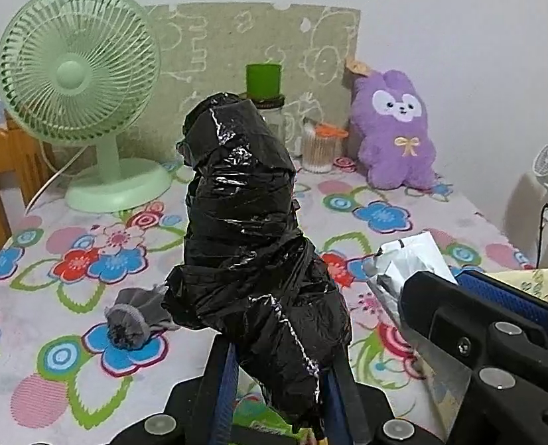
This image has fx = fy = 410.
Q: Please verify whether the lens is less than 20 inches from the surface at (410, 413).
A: Yes
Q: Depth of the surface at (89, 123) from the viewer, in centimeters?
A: Measured from the camera, the surface at (89, 123) is 46.5 centimeters away.
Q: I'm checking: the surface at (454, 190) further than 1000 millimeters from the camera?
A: No
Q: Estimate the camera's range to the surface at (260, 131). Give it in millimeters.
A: The surface at (260, 131) has a depth from the camera of 108 millimeters.
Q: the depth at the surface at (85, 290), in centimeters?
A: The z-distance from the camera to the surface at (85, 290) is 40.3 centimeters.
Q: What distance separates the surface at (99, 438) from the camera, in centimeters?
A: The surface at (99, 438) sits 25.5 centimeters from the camera.
